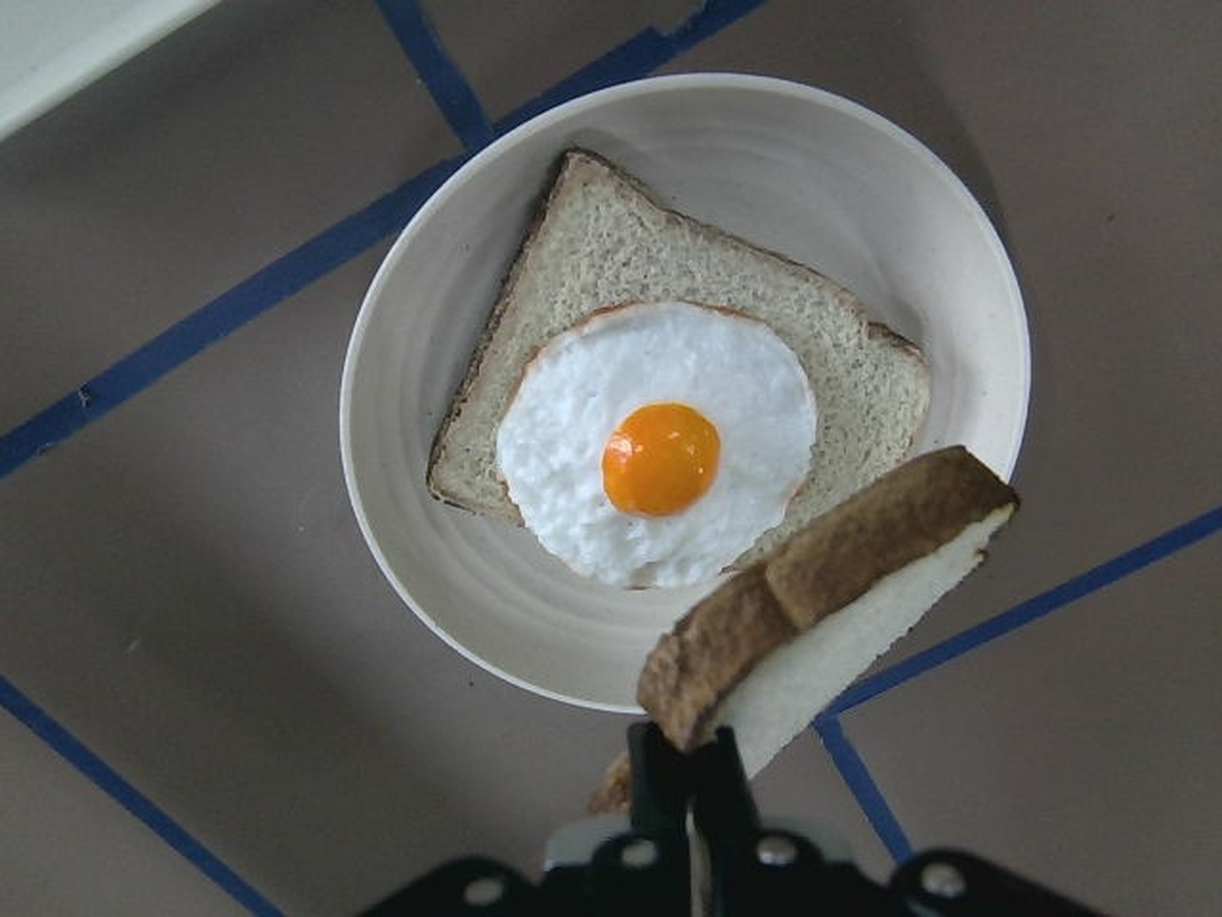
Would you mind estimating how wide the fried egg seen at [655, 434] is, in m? 0.091
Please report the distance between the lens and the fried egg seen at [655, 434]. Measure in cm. 24.5
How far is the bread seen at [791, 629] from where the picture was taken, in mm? 140
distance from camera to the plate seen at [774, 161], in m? 0.235
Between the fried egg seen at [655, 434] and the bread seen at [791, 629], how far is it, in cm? 11.2
